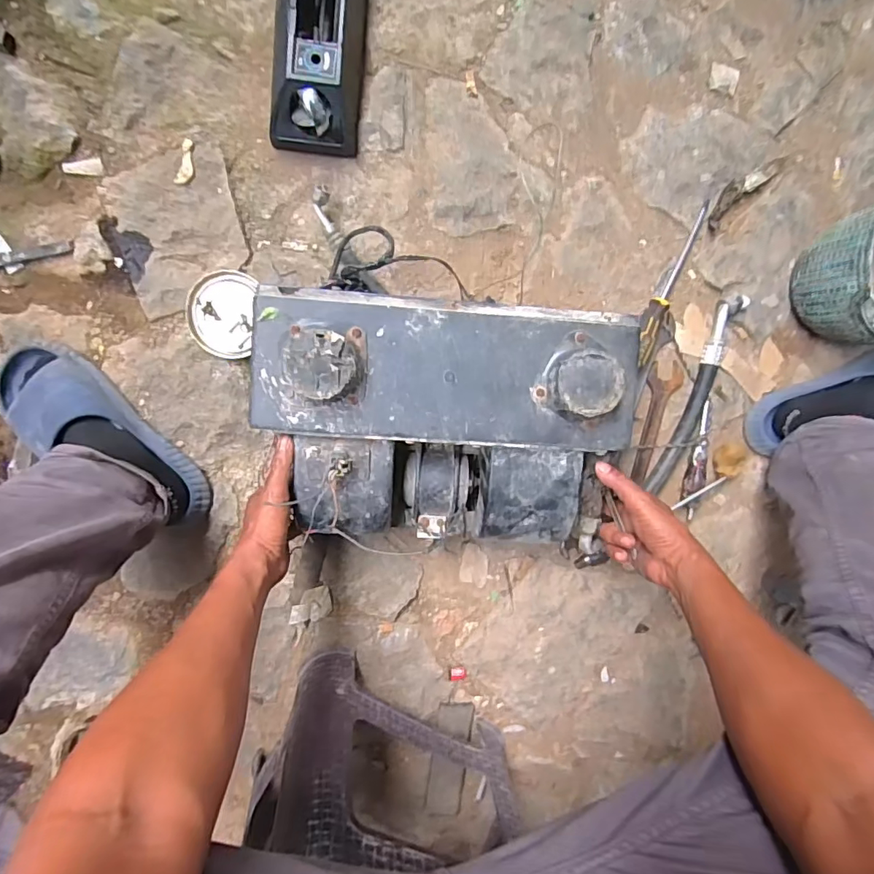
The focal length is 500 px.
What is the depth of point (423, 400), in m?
0.475
